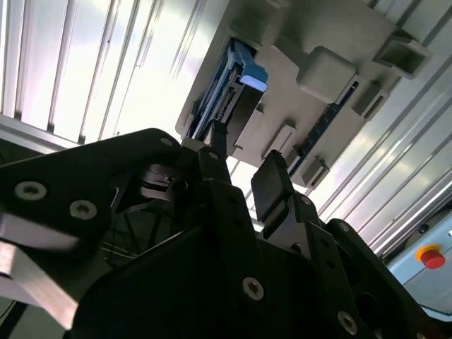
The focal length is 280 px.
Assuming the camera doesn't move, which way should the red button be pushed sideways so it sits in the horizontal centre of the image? Left.
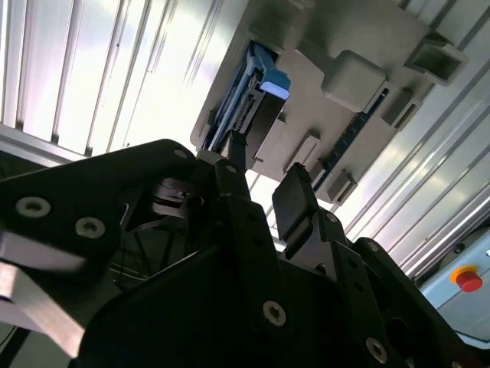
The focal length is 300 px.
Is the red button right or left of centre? Right.
